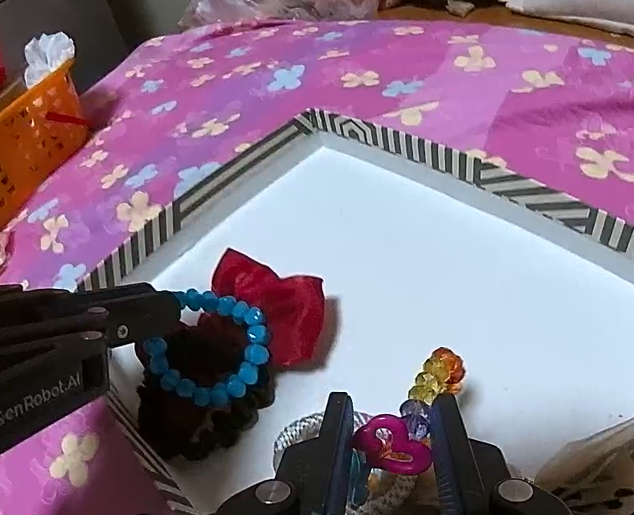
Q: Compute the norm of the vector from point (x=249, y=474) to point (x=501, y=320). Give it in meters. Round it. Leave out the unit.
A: 0.14
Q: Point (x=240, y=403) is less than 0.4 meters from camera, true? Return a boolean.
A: true
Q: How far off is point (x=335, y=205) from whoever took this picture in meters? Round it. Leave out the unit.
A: 0.29
